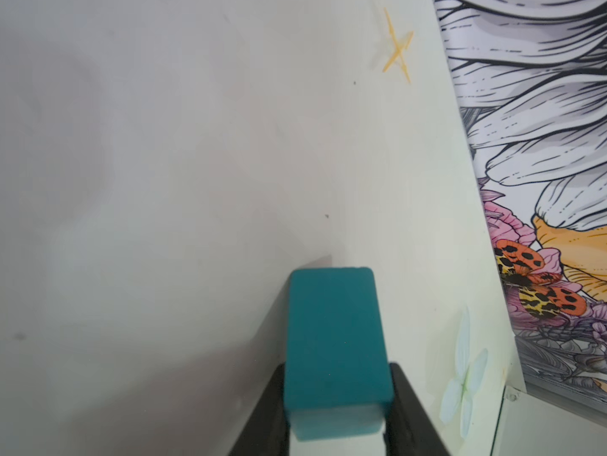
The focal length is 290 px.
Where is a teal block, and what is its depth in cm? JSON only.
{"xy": [337, 391], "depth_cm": 7.6}
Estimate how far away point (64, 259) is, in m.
0.057
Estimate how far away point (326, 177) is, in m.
0.109
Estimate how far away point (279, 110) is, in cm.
9.2
